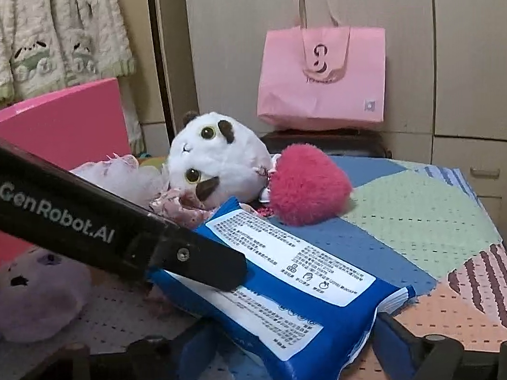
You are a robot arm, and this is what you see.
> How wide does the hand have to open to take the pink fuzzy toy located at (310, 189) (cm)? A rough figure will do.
6 cm
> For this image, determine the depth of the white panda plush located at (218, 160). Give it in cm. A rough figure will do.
24 cm
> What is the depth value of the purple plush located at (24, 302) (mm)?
141 mm
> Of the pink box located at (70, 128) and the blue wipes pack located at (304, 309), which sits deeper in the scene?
the pink box
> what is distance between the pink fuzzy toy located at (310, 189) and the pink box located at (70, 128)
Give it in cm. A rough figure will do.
23 cm
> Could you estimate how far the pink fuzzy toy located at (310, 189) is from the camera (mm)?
236 mm
